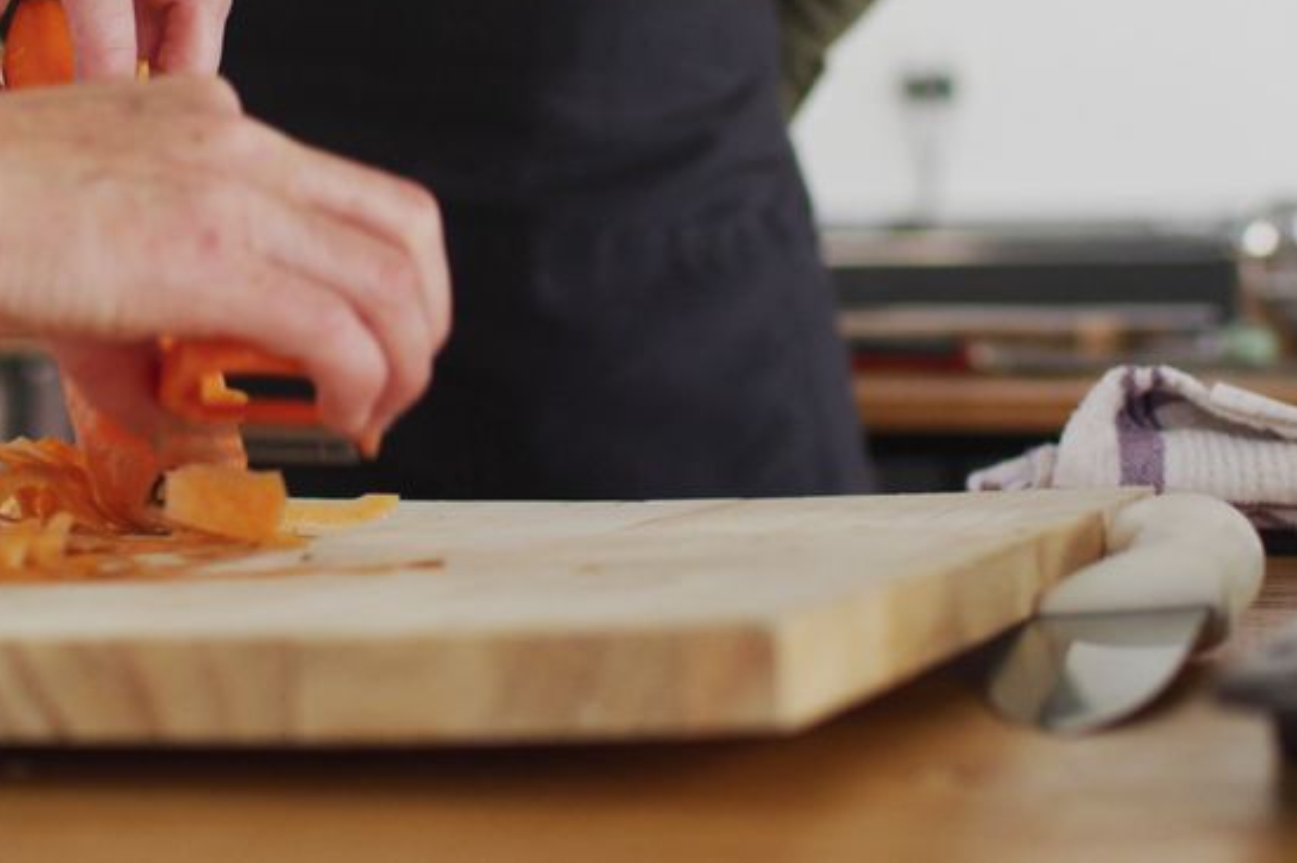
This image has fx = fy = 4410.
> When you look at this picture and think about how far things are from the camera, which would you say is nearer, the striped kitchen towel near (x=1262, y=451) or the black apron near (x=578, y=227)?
The striped kitchen towel.
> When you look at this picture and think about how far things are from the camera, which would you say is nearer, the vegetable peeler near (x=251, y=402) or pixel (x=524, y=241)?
The vegetable peeler near (x=251, y=402).
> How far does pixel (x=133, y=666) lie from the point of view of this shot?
About 94.2 cm.
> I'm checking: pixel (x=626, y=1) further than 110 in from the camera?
No.
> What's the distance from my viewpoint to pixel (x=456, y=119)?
About 183.1 cm.
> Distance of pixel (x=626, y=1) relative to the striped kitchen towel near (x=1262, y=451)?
About 64.5 cm.
